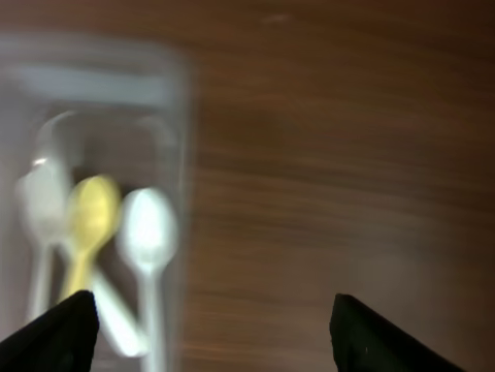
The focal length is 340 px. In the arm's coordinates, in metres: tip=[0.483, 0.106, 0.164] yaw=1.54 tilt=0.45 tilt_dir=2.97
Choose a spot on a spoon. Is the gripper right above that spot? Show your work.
Spoon: pixel (149, 231)
Spot straight below the gripper: (199, 232)
Error right in the image ~ -0.038 m
Error up in the image ~ 0.003 m
Image right, in the arm's axes = (cos(yaw), sin(yaw)) = (cos(1.54), sin(1.54)) = (0.031, 1.000)
Image up, in the arm's axes = (-sin(yaw), cos(yaw)) = (-1.000, 0.031)
Move = error right * image right + error up * image up = -0.038 * (0.031, 1.000) + 0.003 * (-1.000, 0.031) = (-0.004, -0.038) m
Goal = tip + move = (0.483, 0.106) + (-0.004, -0.038) = (0.479, 0.068) m
Distance to move = sqrt((-0.004)**2 + (-0.038)**2) = 0.038 m
Lined up (within 0.02 m)? 0.038 >= 0.02, so no
